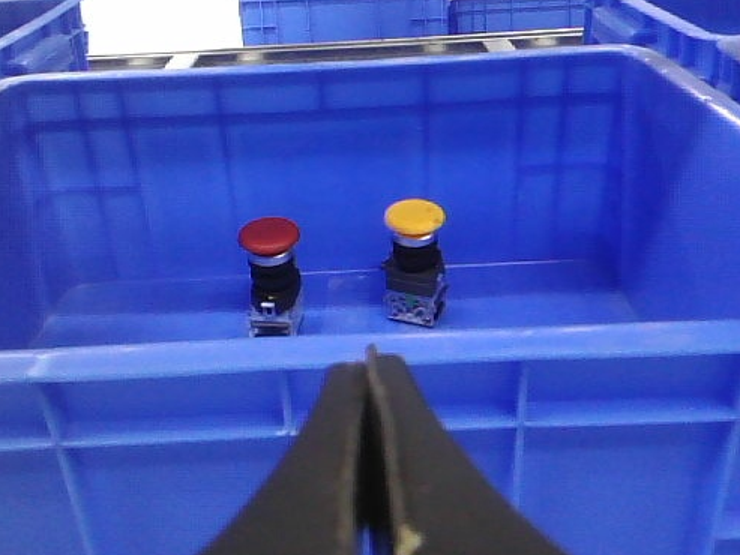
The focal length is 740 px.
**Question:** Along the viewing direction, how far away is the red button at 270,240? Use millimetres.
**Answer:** Its depth is about 458 mm.

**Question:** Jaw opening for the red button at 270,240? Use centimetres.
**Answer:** About 3.8 cm across.

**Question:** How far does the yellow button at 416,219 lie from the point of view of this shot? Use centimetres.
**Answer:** It's about 46.7 cm away.

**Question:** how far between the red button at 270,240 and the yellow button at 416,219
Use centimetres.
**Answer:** The distance is about 9.2 cm.

